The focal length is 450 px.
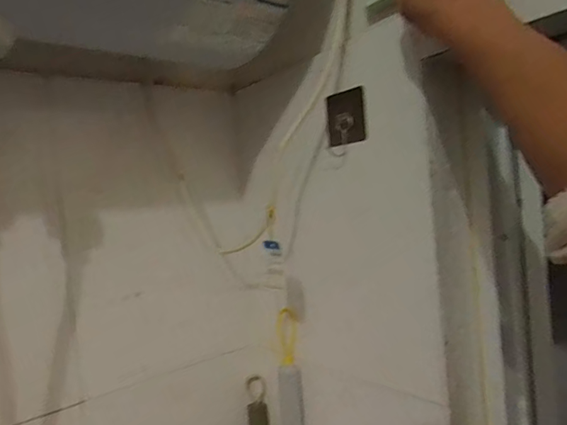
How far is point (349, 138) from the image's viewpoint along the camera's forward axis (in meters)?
0.58

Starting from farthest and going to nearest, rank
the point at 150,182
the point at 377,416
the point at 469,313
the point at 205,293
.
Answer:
the point at 205,293
the point at 150,182
the point at 377,416
the point at 469,313

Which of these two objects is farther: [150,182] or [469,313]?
[150,182]

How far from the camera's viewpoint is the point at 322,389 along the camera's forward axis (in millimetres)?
680

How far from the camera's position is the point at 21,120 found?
22.08 inches

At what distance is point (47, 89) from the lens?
58.6 cm

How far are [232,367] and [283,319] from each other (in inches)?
6.24

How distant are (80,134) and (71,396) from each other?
0.36 meters

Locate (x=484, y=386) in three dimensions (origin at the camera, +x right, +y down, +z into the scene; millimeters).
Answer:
(255, 220, 569)

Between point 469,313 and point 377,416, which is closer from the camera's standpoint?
point 469,313

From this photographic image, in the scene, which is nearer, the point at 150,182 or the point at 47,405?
the point at 47,405

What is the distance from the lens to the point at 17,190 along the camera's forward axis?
1.849ft

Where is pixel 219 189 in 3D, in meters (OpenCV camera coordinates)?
(-0.109, -0.039, 0.762)

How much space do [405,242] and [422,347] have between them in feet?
0.42

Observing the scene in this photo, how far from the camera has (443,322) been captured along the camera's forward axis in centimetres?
51.9

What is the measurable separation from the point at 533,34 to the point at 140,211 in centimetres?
53.5

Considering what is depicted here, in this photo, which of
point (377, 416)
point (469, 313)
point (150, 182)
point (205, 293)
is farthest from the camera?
point (205, 293)

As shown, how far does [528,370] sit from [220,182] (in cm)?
52.8

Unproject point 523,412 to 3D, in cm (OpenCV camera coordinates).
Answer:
(30.5, 25.5, 57.4)

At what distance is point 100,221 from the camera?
630 mm

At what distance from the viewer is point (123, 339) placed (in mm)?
663

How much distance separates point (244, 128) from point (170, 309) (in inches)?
12.96

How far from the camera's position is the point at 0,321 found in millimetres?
559
